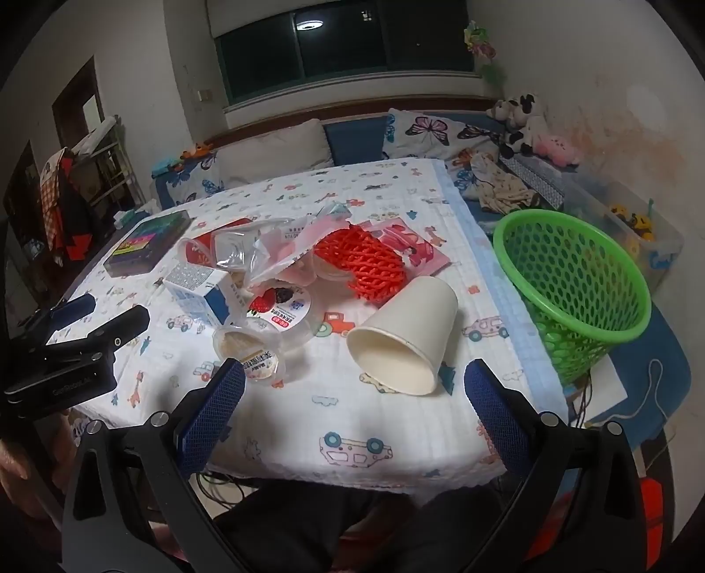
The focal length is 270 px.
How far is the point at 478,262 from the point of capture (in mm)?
312

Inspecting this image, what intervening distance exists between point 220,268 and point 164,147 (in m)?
1.826

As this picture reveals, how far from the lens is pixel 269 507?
0.244 meters

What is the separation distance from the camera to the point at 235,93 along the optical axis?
1726 mm

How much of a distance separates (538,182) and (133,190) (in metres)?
2.617

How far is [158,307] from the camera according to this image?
1.136 feet

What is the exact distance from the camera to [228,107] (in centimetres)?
171.8

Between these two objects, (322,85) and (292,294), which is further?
(322,85)

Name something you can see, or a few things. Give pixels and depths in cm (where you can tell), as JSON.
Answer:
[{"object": "white paper cup", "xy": [407, 337], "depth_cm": 17.3}, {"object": "small jelly cup", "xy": [253, 357], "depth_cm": 21.9}, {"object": "green mesh basket", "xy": [577, 287]}]

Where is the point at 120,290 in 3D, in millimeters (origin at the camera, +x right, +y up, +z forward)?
(-497, -14, 418)

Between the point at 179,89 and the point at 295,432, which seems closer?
the point at 295,432

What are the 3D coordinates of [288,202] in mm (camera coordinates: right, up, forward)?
(-140, 173, 548)

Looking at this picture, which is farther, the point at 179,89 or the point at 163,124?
the point at 163,124

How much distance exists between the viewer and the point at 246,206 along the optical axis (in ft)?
1.911

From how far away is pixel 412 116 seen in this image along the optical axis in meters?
1.129

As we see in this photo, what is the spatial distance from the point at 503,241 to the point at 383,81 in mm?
1902

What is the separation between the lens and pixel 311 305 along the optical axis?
0.278m

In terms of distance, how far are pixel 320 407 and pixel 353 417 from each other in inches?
1.17
